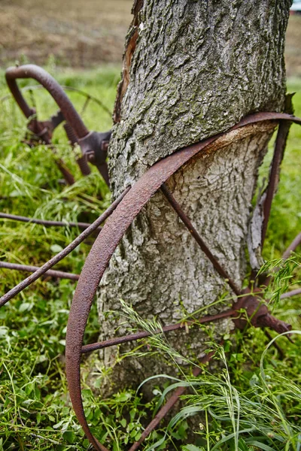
Could you work out the distance between the spot at <203, 273> and the curved metal handle near <51, 90>?
=> 0.98 m
How far back from the lens is the curved metal handle?
=> 1.98 m
What is the Euclidean distance between the spot at <172, 165> and the spot at <122, 167>?
=> 0.23 m
Give me the depth of the spot at <203, 273>.
=> 1.73 m
Find out if the spot at <257, 85> is farther than 0.7 m from the camera
True or false?
=> True
